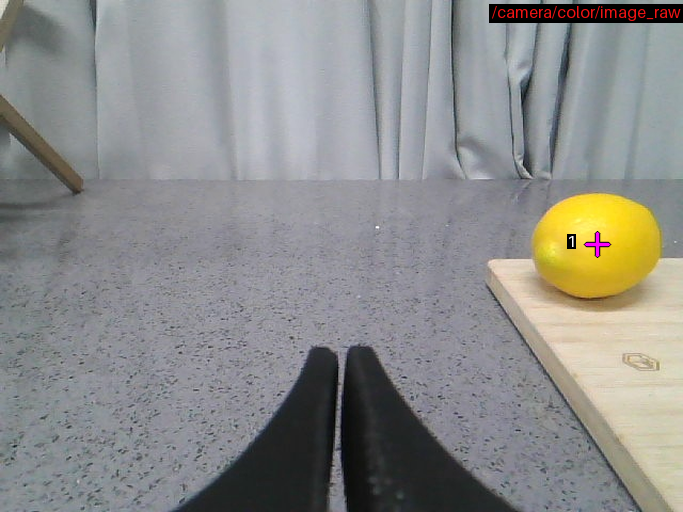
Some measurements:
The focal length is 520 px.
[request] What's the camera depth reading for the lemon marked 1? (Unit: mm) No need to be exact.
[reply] 302 mm
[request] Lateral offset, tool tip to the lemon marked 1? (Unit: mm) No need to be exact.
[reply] 148 mm to the right
